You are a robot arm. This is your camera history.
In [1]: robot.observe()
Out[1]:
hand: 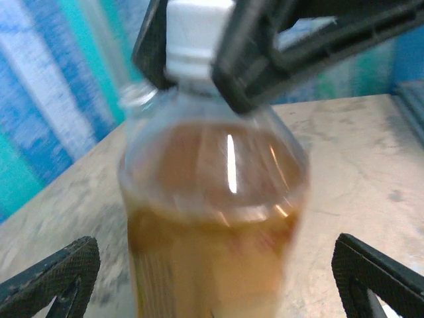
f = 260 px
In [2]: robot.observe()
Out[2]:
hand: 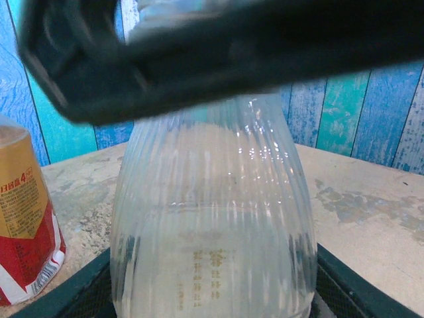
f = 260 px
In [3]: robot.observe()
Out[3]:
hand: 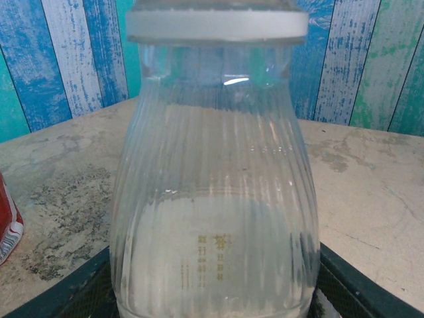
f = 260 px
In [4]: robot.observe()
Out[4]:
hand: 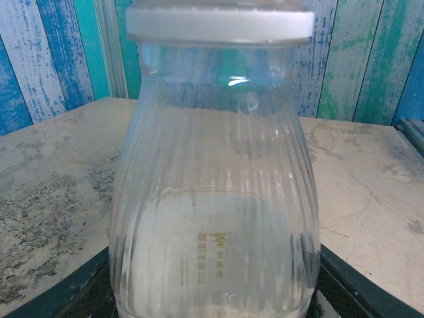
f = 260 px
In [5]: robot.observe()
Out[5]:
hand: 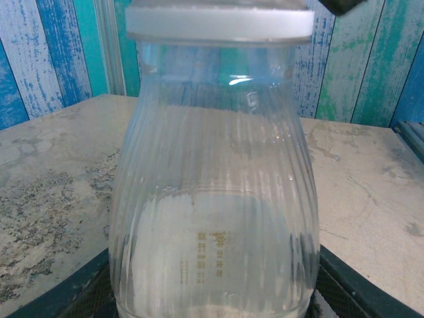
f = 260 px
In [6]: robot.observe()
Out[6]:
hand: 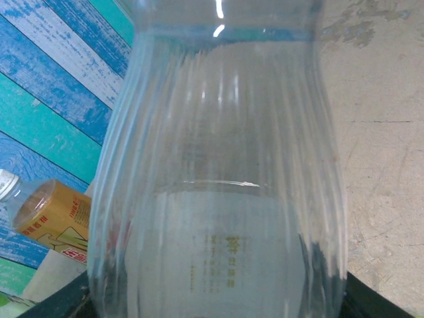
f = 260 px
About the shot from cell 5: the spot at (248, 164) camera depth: 7.1 centimetres
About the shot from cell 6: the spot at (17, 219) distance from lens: 26.1 centimetres
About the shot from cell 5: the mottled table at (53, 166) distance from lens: 36.3 centimetres
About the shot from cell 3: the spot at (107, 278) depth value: 7.0 centimetres
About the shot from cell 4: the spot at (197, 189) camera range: 7.3 centimetres
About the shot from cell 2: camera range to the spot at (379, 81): 51.0 centimetres
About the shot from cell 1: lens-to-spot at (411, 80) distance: 58.6 centimetres
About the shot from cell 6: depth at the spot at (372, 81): 29.4 centimetres
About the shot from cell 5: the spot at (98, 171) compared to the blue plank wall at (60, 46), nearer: The spot at (98, 171)
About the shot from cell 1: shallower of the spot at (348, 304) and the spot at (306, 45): The spot at (306, 45)
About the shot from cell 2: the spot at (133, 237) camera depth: 6.1 centimetres
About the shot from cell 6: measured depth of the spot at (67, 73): 58.4 centimetres
